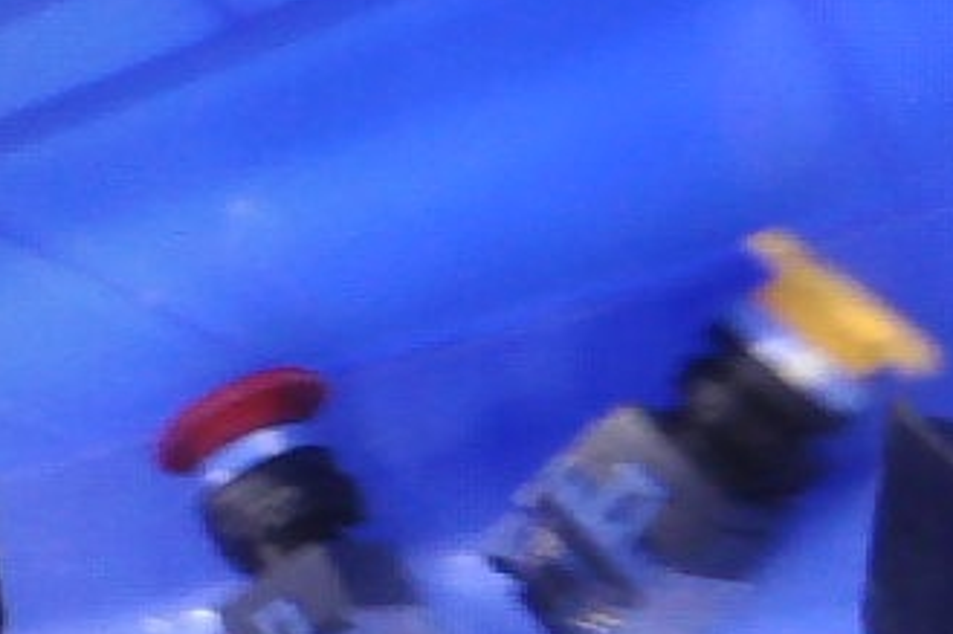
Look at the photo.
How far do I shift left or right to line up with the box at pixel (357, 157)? 12 mm left.
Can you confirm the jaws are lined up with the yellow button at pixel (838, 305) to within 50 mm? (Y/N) N.
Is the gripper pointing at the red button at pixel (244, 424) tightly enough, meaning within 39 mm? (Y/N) N.
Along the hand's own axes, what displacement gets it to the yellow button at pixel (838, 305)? 71 mm right / 40 mm down / 122 mm forward.
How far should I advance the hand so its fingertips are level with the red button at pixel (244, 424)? 154 mm.
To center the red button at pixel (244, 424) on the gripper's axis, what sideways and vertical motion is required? 36 mm left / 83 mm down.
